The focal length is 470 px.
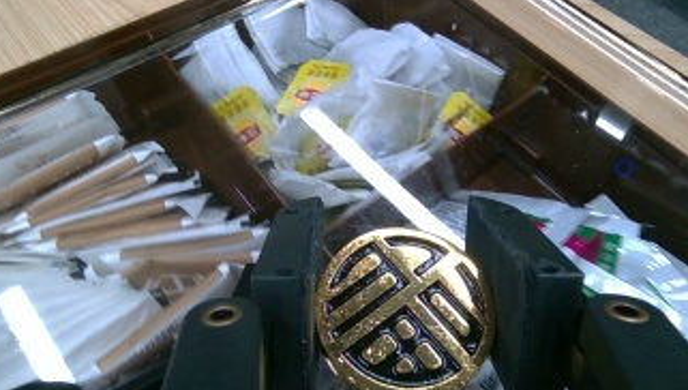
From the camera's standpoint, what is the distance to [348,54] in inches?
8.36

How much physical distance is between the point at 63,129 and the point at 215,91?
0.207 feet

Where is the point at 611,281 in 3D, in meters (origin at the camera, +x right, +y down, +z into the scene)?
(0.095, 0.031, 0.161)

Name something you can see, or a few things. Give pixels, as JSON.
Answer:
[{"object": "clear lid", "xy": [639, 84]}]

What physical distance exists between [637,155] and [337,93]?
12.2 centimetres

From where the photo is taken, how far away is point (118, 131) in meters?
0.209

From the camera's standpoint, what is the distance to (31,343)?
139mm

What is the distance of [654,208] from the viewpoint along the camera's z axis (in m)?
0.186

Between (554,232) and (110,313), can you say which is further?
(554,232)

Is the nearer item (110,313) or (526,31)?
(110,313)

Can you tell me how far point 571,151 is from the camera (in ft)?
0.678

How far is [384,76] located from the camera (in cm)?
20.6

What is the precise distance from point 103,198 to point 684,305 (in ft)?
0.702

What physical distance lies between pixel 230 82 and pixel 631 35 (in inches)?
10.37

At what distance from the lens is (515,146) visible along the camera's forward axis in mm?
226

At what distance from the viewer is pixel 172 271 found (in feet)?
0.499

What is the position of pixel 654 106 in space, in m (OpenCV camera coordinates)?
(0.184, -0.053, 0.270)

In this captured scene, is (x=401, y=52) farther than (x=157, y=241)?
Yes
